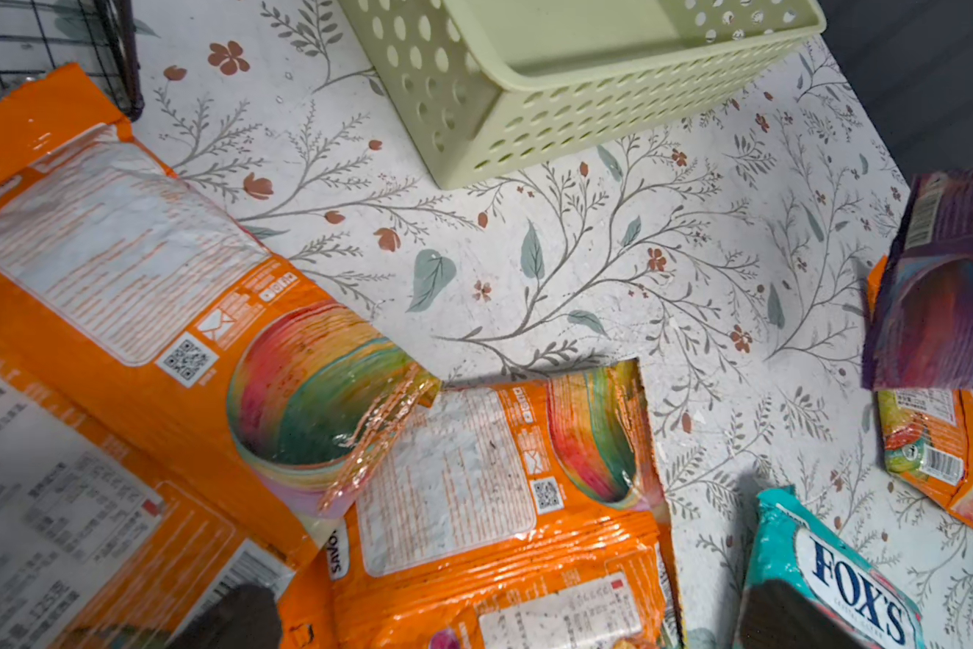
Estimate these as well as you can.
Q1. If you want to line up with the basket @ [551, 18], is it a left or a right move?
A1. right

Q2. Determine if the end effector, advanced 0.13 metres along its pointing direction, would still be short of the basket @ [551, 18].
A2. yes

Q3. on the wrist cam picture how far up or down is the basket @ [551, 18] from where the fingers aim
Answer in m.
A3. up: 0.109

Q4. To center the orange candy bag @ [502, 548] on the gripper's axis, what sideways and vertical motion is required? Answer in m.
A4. left: 0.001, down: 0.058

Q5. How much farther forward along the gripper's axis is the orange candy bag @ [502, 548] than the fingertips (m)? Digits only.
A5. 0.061

